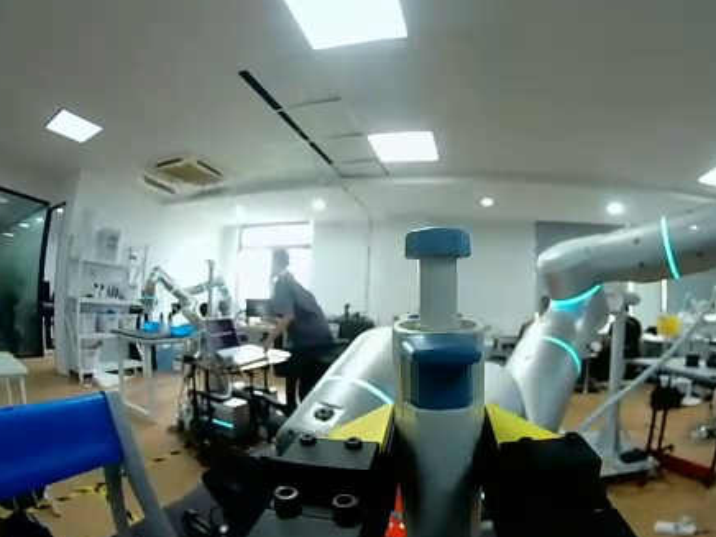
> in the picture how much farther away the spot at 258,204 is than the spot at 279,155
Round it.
Close to 1.5 m.
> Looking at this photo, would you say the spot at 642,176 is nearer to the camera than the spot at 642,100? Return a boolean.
false
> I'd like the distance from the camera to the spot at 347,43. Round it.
I'd estimate 1.8 m.
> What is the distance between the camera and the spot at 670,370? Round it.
I'd say 1.5 m.
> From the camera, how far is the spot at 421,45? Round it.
I'd say 1.8 m.
